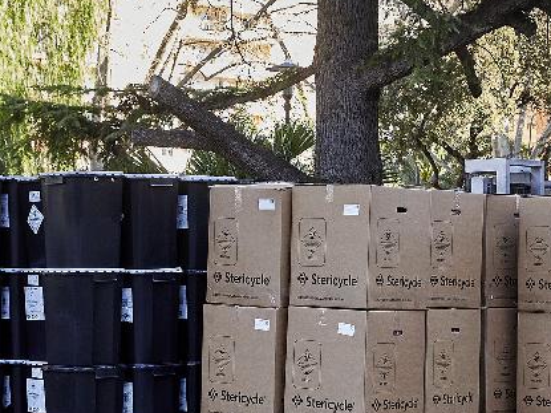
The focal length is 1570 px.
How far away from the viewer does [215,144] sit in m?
16.3

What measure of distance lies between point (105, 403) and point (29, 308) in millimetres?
809

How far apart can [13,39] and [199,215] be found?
11325 mm

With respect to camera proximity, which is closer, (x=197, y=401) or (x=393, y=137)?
(x=197, y=401)

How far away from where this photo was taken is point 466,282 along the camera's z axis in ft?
28.9

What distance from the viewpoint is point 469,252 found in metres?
8.81

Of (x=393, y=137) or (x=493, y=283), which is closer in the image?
(x=493, y=283)

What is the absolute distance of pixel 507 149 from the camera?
11.8 m

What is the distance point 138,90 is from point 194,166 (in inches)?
120

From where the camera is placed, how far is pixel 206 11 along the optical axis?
25.3 meters

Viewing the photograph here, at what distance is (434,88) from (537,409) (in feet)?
29.7

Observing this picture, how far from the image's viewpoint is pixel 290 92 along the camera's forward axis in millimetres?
28061

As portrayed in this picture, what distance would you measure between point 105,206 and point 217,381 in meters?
1.18

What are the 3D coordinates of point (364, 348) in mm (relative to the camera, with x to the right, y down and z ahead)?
(466, 744, 8223)

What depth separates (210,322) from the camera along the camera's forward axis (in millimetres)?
8839

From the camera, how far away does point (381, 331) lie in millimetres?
8295

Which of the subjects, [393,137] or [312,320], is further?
[393,137]

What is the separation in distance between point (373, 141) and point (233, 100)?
7.13ft

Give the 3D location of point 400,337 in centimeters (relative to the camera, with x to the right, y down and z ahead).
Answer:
(67, 70, 839)

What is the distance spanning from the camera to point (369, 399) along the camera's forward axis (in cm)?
822

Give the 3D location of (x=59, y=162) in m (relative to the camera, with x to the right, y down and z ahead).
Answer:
(-2.29, -0.46, 16.59)
